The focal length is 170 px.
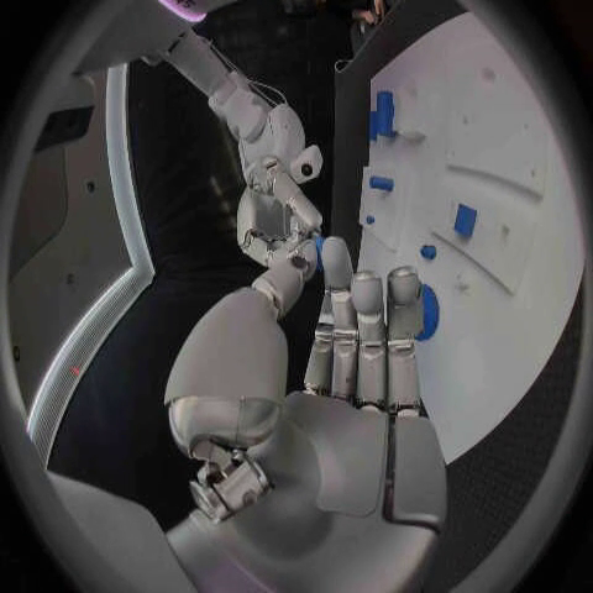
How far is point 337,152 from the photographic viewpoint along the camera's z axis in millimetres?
541

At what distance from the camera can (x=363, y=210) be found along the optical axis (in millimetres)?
343

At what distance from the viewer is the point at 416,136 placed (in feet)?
0.49

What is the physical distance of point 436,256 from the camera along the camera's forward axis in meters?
0.16

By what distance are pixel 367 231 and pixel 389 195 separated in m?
0.12

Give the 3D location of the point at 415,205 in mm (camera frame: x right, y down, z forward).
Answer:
(164, -102, 187)

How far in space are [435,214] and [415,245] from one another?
5.3 centimetres

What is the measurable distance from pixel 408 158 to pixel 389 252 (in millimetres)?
135

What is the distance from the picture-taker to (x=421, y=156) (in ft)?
0.51

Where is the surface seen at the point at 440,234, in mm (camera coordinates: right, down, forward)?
(164, -58, 146)

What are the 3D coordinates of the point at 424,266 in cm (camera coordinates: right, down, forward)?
(16.9, -3.3, 18.6)

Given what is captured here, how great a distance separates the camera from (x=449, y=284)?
0.14 metres

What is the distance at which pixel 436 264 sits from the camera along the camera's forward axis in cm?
16.2

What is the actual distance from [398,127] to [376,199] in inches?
4.86

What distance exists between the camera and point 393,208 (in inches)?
9.27

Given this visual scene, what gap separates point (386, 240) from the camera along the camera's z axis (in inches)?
10.74

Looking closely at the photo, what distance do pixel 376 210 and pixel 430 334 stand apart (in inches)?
8.35

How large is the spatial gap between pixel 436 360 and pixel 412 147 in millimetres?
239
